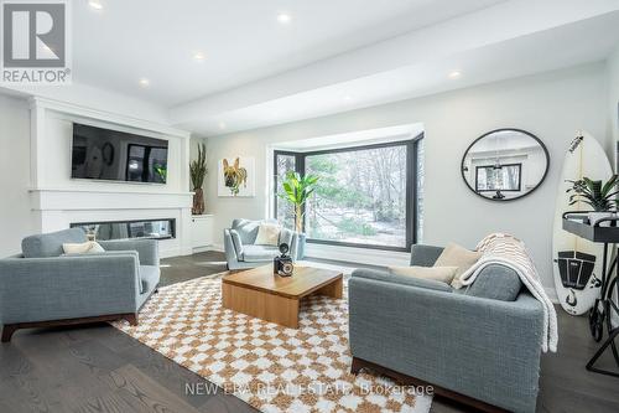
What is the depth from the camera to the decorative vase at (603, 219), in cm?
175.9
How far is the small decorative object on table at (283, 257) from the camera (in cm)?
308.2
